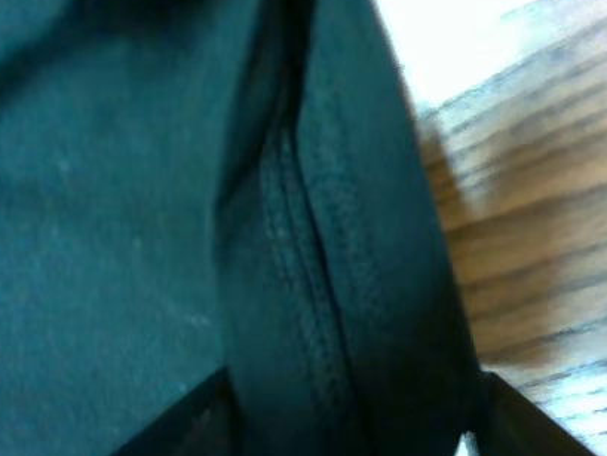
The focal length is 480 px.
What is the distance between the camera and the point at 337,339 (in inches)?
3.79

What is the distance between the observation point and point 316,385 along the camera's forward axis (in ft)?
0.316

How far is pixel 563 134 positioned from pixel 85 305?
0.381 feet

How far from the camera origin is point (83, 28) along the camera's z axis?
11.1 cm

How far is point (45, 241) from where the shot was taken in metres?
0.126

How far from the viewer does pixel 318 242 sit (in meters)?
0.097

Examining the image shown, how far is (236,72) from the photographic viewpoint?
0.100 metres

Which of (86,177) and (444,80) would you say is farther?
(86,177)

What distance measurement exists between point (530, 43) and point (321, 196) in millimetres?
50

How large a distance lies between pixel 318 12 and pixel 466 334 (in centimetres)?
7.2

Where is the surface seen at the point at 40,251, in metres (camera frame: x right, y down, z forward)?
(-0.065, 0.006, 0.127)

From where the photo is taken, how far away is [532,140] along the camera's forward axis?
0.298 ft

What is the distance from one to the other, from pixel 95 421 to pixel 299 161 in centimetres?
8.9

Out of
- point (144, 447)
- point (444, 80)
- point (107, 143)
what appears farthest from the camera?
point (107, 143)

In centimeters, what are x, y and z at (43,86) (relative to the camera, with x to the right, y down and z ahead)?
(-6.0, -3.3, 11.7)

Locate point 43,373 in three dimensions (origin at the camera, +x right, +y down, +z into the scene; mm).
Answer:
(-67, 38, 133)

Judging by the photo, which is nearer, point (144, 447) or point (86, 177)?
point (144, 447)

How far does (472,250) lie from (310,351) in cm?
4.0

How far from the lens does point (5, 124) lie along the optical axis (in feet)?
0.402

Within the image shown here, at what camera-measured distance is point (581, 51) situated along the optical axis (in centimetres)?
8.5

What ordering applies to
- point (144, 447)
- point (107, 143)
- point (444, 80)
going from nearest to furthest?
point (144, 447) < point (444, 80) < point (107, 143)

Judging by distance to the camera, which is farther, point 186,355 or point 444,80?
point 186,355
